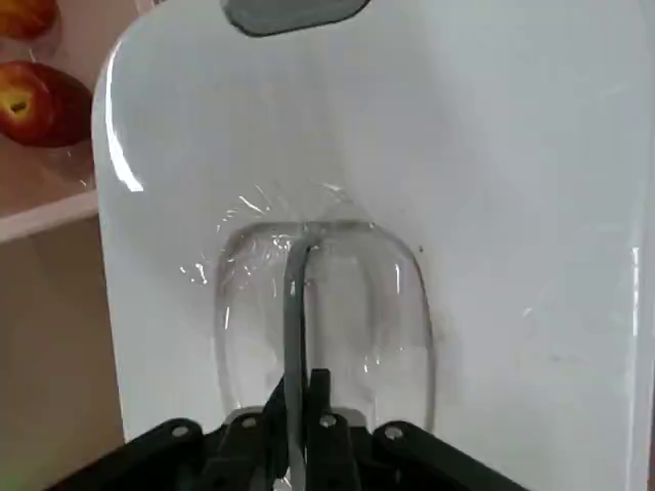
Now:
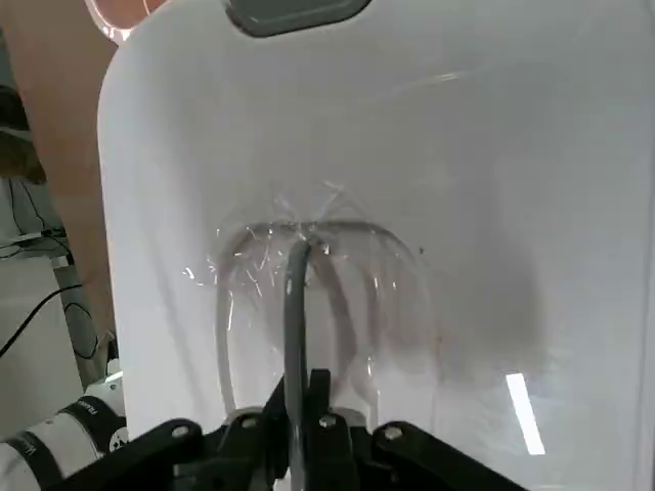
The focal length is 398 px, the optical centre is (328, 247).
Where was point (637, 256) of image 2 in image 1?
hidden
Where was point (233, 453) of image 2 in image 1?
on the gripper
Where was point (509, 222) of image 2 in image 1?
hidden
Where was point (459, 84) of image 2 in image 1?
hidden
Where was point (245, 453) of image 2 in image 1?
on the gripper
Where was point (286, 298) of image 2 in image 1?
moved
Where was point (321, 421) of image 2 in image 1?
on the gripper
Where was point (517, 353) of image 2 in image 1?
out of view
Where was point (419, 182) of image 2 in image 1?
hidden
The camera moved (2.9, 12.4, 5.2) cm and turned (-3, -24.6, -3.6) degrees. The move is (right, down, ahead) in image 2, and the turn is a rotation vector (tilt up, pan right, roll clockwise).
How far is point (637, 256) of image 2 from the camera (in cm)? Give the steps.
Same point in image 1: hidden, so can't triangulate
Estimated depth ≈ 14.6 cm
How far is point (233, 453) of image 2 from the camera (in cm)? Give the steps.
Same point in image 1: it moves with the camera, so can't triangulate
Estimated depth ≈ 9.2 cm
